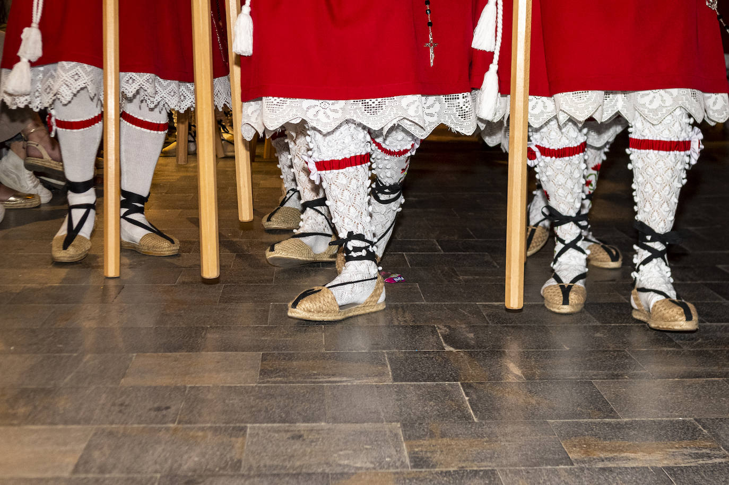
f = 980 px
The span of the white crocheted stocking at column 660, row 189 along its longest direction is 0.5 meters.
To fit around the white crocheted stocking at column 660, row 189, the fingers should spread 0.1 meters.
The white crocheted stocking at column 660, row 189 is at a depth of 2.3 meters.
